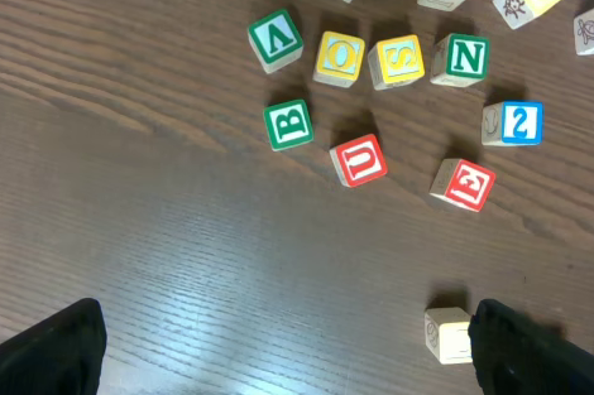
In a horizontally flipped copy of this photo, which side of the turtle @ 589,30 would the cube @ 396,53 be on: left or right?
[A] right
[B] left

[A] right

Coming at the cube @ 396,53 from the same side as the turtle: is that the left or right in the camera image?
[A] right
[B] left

[A] right

